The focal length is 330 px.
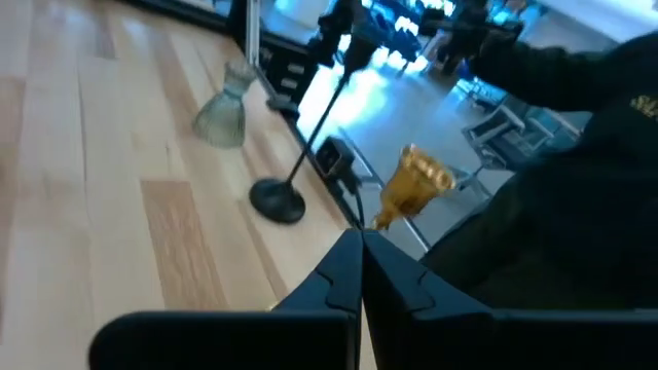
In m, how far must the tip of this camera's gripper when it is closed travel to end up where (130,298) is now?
0.221

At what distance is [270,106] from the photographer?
22.77 inches

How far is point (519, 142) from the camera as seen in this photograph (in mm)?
2558

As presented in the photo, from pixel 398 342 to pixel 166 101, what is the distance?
0.475 m

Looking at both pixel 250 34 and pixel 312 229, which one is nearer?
pixel 312 229

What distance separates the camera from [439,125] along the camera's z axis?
4403mm

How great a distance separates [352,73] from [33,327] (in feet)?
0.979

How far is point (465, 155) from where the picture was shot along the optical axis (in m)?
3.736

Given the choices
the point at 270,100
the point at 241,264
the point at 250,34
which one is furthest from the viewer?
the point at 250,34

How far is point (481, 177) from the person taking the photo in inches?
115.75

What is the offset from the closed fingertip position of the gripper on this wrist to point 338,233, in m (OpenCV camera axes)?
(-0.001, 0.039, 0.314)

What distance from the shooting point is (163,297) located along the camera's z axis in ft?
0.851

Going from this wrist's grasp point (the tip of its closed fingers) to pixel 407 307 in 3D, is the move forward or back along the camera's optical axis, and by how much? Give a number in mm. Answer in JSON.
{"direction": "back", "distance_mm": 49}

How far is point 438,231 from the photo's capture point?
2.352 meters

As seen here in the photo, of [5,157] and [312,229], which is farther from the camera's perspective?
[312,229]

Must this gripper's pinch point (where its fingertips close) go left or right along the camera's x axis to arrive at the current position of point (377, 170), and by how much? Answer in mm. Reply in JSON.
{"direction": "right", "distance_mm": 360}

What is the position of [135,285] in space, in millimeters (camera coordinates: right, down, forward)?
(-152, 75, 256)

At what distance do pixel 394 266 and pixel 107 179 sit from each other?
0.329m

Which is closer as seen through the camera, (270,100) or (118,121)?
(118,121)

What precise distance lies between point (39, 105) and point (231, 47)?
0.430 metres

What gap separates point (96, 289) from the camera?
9.46 inches

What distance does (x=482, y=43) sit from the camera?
65.2 cm

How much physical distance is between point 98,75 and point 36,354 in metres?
0.348

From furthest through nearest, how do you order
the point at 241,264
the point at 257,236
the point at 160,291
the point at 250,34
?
the point at 250,34
the point at 257,236
the point at 241,264
the point at 160,291

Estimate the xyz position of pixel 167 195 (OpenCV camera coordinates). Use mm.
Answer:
(-165, 7, 334)

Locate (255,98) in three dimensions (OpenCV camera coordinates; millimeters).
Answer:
(-133, -158, 582)

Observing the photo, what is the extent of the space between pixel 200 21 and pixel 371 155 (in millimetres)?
2211
